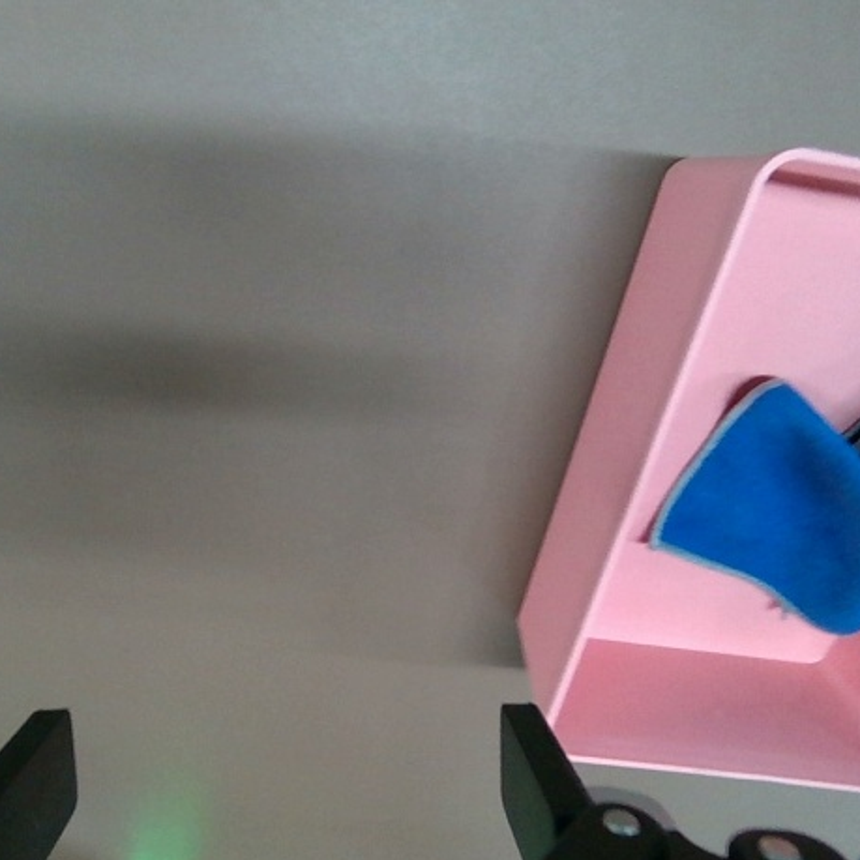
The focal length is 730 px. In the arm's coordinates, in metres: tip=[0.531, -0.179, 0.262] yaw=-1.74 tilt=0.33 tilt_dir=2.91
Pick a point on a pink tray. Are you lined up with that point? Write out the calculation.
Pink tray: at (785, 263)
Going straight down, the gripper lands at: (321, 354)
Error right in the image ≈ 0.246 m
Error up in the image ≈ 0.050 m
Image right, in the arm's axes = (cos(yaw), sin(yaw)) = (cos(-1.74), sin(-1.74)) = (-0.168, -0.986)
Image up, in the arm's axes = (-sin(yaw), cos(yaw)) = (0.986, -0.168)
Move = error right × image right + error up × image up = 0.246 × (-0.168, -0.986) + 0.050 × (0.986, -0.168) = (0.008, -0.251) m
New position = tip + move = (0.531, -0.179) + (0.008, -0.251) = (0.539, -0.430) m
Length of the move = √(0.008² + (-0.251)²) = 0.251 m
Lined up (within 0.02 m)? 0.251 ≥ 0.02, so no
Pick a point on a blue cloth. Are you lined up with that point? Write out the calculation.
Blue cloth: at (789, 504)
Going straight down, the gripper lands at: (321, 354)
Error right in the image ≈ 0.271 m
Error up in the image ≈ -0.086 m
Image right, in the arm's axes = (cos(yaw), sin(yaw)) = (cos(-1.74), sin(-1.74)) = (-0.168, -0.986)
Image up, in the arm's axes = (-sin(yaw), cos(yaw)) = (0.986, -0.168)
Move = error right × image right + error up × image up = 0.271 × (-0.168, -0.986) + (-0.086) × (0.986, -0.168) = (-0.130, -0.253) m
New position = tip + move = (0.531, -0.179) + (-0.130, -0.253) = (0.401, -0.432) m
Length of the move = √((-0.130)² + (-0.253)²) = 0.284 m
Lined up (within 0.02 m)? 0.284 ≥ 0.02, so no
